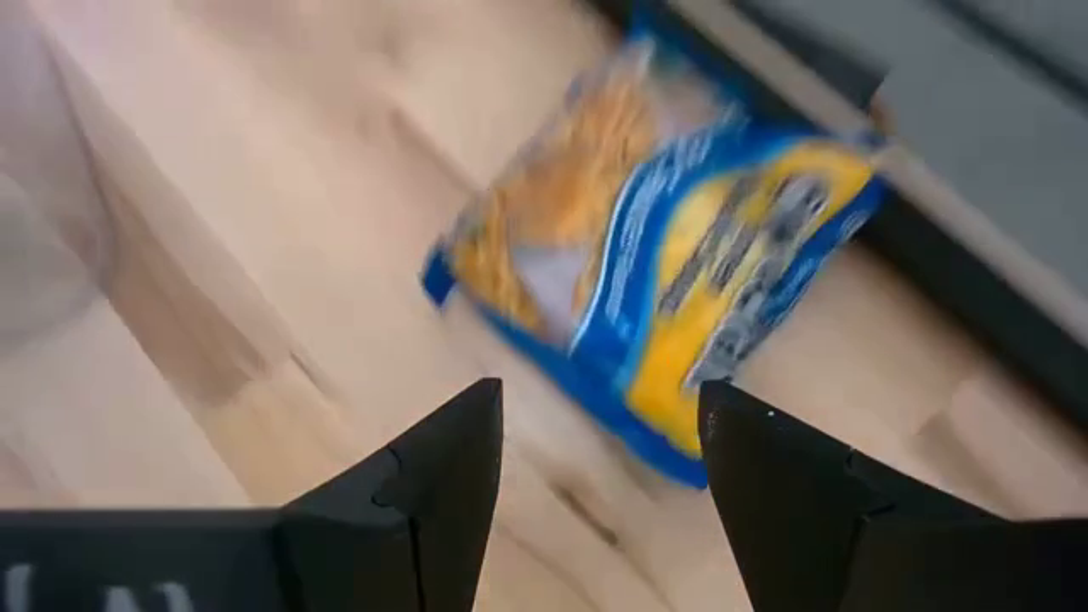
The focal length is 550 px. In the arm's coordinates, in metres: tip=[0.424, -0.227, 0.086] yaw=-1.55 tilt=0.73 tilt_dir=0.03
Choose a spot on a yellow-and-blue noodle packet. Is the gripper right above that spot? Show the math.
Yellow-and-blue noodle packet: pixel (657, 272)
Spot straight below the gripper: (583, 453)
Offset right in the picture: about 0.023 m
Offset up in the picture: about 0.053 m
Picture right, in the arm's axes = (cos(yaw), sin(yaw)) = (cos(-1.55), sin(-1.55)) = (0.021, -1.000)
Picture up, in the arm's axes = (-sin(yaw), cos(yaw)) = (1.000, 0.021)
Move = offset right * picture right + offset up * picture up = 0.023 * (0.021, -1.000) + 0.053 * (1.000, 0.021) = (0.053, -0.022) m
Goal = tip + move = (0.424, -0.227) + (0.053, -0.022) = (0.477, -0.249) m
Distance to move = sqrt(0.053^2 + (-0.022)^2) = 0.057 m
Lined up (within 0.02 m)? 0.057 >= 0.02, so no
